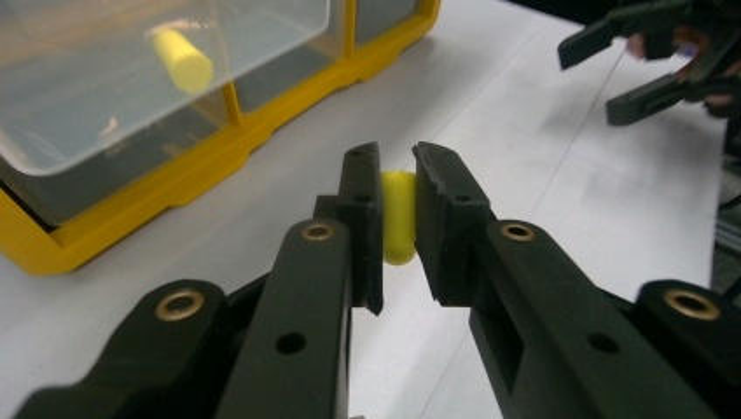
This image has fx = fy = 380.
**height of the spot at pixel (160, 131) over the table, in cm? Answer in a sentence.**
It's 4.7 centimeters up.

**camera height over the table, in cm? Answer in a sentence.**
The camera is at 19.0 centimeters.

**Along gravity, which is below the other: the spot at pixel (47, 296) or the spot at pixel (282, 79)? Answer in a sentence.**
It's the spot at pixel (47, 296).

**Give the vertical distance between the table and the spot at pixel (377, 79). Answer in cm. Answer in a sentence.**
It's 0.0 centimeters up.

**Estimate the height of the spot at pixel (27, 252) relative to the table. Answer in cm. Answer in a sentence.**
It's 3.3 centimeters up.

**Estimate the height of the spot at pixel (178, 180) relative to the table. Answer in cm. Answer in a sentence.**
It's 2.2 centimeters up.

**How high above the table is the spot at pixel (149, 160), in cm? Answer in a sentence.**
It's 3.3 centimeters up.

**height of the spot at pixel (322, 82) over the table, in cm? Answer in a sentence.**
It's 2.3 centimeters up.

